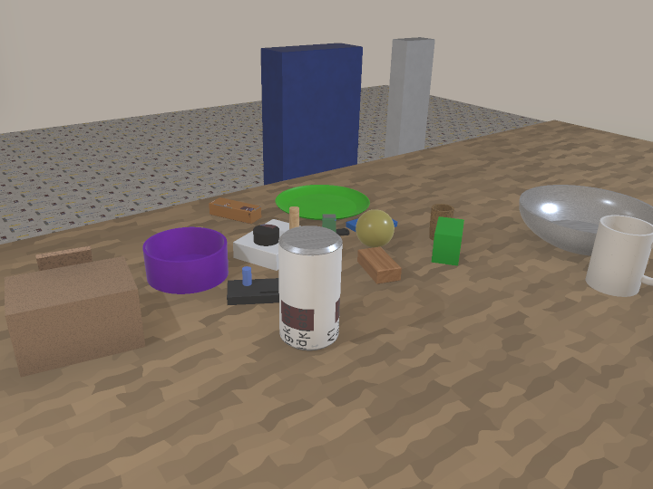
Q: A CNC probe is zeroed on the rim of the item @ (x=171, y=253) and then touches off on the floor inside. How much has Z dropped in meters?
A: 0.04
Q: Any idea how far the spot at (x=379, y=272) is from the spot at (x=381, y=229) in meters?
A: 0.09
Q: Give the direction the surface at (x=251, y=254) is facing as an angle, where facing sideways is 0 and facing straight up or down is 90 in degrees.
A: 0
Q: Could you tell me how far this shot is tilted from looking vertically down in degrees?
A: 64
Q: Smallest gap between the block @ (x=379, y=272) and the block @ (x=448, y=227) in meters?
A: 0.07
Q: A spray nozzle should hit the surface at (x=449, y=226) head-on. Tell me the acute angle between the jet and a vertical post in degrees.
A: 0
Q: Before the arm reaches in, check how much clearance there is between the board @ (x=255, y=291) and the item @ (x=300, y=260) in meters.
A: 0.04
